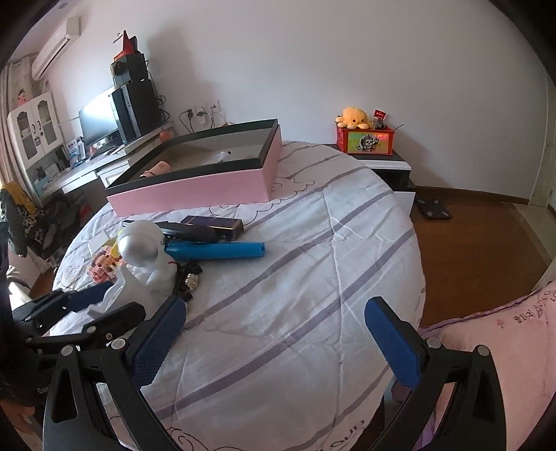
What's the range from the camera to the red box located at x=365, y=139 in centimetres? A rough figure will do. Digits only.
102
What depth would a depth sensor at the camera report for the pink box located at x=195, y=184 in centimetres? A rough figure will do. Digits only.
25
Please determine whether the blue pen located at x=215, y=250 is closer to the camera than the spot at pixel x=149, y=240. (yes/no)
no
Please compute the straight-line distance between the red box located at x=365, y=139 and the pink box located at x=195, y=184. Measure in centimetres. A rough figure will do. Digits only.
108
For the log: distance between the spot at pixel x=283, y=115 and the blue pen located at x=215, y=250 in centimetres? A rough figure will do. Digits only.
124
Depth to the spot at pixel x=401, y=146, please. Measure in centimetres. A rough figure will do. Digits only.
118
